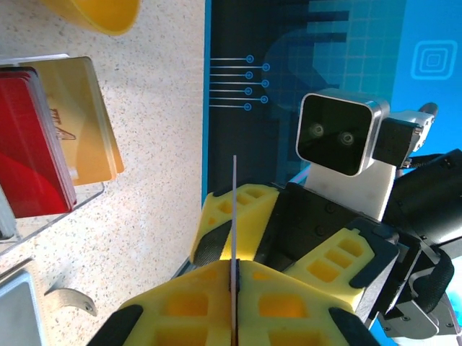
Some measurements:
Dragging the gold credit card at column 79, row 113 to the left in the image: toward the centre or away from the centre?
away from the centre

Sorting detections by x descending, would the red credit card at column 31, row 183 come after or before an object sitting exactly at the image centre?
after

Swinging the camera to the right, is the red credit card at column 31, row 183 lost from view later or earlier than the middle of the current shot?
earlier

